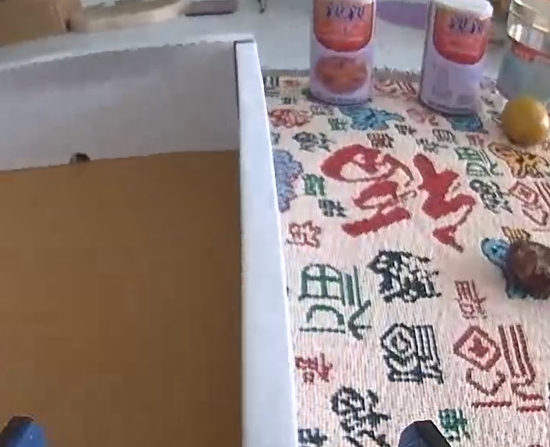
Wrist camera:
Relative to the camera, point <460, 337> sits at a depth of 27.9 cm.
The estimated depth of point <536, 76> from the camera is 45.5 cm.
Point <499, 445> is at a depth of 22.4 cm.
distance from point <499, 445> to point <536, 76> is roughly 39.0 cm
By my estimate, point <355, 421> is 23.8 cm from the camera.
Looking at point <364, 333> and point <307, 152>, the one further back is point <307, 152>.
The distance from the camera to point <511, 202> is 38.2 cm.
